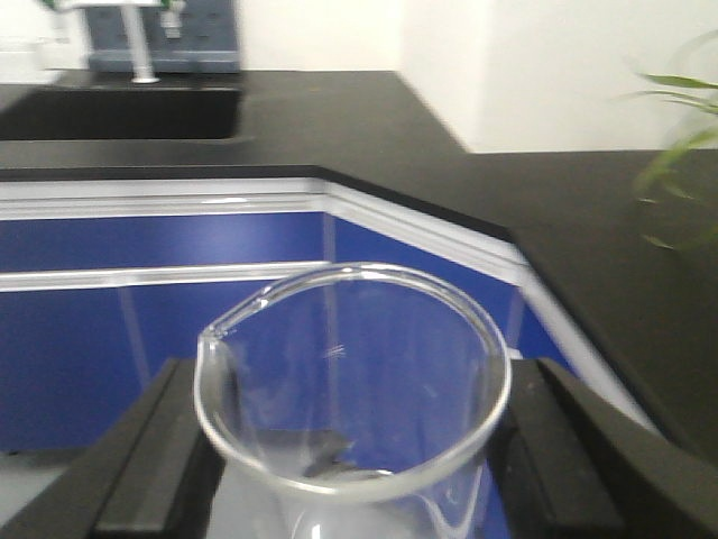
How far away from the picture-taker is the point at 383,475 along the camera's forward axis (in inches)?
4.62

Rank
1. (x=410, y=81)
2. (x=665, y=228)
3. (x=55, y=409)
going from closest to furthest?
(x=665, y=228) < (x=55, y=409) < (x=410, y=81)

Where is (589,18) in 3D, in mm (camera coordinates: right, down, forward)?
(373, -391, 921)

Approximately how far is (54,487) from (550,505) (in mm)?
70

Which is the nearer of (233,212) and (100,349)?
(233,212)

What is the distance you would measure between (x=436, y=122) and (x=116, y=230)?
2.195 feet

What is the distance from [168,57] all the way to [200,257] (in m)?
0.711

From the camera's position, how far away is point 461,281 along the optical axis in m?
0.879

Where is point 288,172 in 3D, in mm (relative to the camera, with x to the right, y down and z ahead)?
(-129, -144, 963)

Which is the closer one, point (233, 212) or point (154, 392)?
point (154, 392)

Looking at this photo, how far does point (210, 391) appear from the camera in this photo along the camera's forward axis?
10.7cm

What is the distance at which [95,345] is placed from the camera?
1.121 metres

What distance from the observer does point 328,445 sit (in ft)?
0.430

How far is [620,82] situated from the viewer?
3.224 ft

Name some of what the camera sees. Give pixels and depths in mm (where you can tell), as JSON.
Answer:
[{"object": "sink", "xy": [125, 112], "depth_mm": 1395}, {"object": "clear glass beaker", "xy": [353, 372]}]

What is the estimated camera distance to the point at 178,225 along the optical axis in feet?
3.293

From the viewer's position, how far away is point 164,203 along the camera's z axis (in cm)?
97.5

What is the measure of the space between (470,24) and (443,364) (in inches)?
38.03
